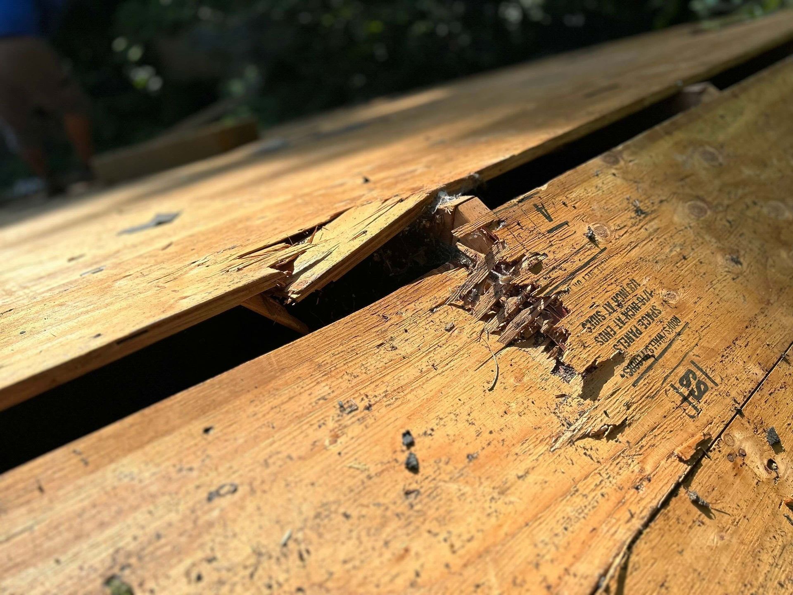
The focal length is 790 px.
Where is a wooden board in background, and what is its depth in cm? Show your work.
Pixel: (174, 150)
Edge pixels: (94, 170), (257, 128)
Span in pixels = √((257 - 94)² + (170 - 128)²) = 168 px
Real span ≈ 75.0 cm
Distance from the camera = focal length · real span / span in pixels = 790 · 75.0 / 168 = 352.7 cm
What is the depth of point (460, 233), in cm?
146.2
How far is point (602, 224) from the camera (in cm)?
154.1
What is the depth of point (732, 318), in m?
1.472
